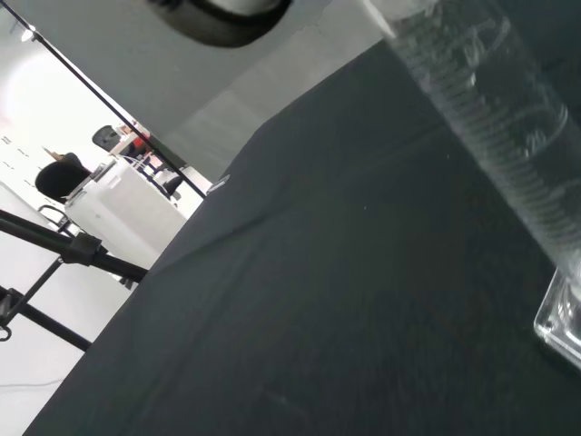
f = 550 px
(1) From the camera's point of view, is the spot at x=95, y=120 or the spot at x=185, y=84 farther away?
Solution: spot at x=95, y=120
(2) What's the range from the camera to the spot at x=29, y=148? I need it in cm.
Solution: 667
(3) Given the spot at x=408, y=336 and the spot at x=80, y=183, return the one closer to the camera.
Solution: spot at x=408, y=336
(4) What distance is the spot at x=537, y=418 from the camera at? I need it in cm.
Solution: 18
(5) Is the spot at x=175, y=130 less than 360 centimeters away from where the picture was taken?
Solution: Yes
(6) Distance from the spot at x=537, y=418 to the spot at x=80, y=183? I need it in cm.
Solution: 301
